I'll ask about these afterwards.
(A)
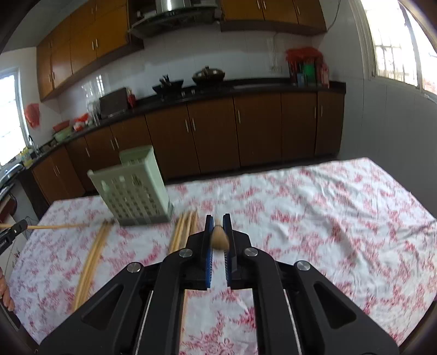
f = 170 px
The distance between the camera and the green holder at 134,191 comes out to 0.27m.
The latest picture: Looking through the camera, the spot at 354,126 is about 1.20m away.
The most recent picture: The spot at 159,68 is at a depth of 1.52m.
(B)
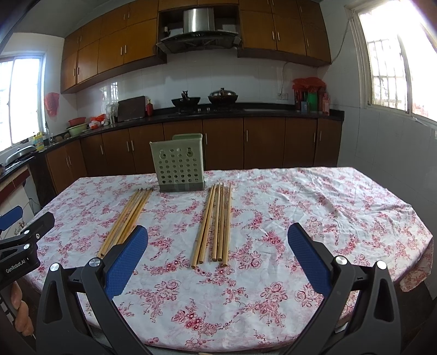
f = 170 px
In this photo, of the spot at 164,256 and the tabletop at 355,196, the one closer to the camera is the spot at 164,256.
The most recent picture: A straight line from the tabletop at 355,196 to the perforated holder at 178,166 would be 0.51m long.
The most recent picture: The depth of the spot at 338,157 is 1.63m.
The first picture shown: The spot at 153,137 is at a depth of 1.38m.
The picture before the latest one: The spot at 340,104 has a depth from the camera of 1.25m.
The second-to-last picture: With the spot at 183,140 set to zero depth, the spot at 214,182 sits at -1.00m.
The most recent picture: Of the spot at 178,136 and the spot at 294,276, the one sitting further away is the spot at 178,136.
